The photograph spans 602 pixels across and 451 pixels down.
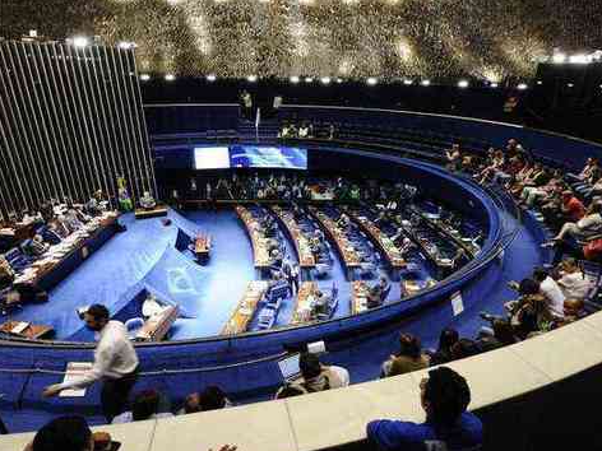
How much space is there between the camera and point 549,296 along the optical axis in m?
4.71

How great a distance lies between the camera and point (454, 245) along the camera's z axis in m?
11.2

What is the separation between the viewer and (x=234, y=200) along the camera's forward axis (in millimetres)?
18629

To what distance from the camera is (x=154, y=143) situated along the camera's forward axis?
18.3 metres

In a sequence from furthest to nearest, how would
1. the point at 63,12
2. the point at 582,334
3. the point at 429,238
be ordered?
the point at 63,12, the point at 429,238, the point at 582,334

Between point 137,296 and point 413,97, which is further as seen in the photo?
point 413,97

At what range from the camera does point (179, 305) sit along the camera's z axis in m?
10.2

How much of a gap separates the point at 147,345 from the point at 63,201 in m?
11.0

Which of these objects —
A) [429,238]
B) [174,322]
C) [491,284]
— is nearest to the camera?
[491,284]

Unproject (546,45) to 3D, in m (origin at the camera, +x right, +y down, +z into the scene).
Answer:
(10.21, -7.47, 15.58)

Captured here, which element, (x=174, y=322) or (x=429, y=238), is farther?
(x=429, y=238)

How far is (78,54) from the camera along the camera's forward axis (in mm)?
13763

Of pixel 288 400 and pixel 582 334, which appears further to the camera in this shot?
pixel 582 334

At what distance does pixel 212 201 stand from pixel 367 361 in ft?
46.7

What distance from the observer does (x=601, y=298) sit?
4.87 meters

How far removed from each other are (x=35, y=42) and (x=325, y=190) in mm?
11539

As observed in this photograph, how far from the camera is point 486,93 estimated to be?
15929 millimetres

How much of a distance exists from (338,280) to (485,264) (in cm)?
570

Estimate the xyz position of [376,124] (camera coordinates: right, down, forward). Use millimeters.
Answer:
(3722, -4894, 18580)

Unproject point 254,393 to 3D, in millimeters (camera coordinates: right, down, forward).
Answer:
(-602, 2219, 5080)

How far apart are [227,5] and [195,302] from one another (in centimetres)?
1557

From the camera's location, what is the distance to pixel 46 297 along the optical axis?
9.61m

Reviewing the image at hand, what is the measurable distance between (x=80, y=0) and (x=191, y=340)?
1846 centimetres
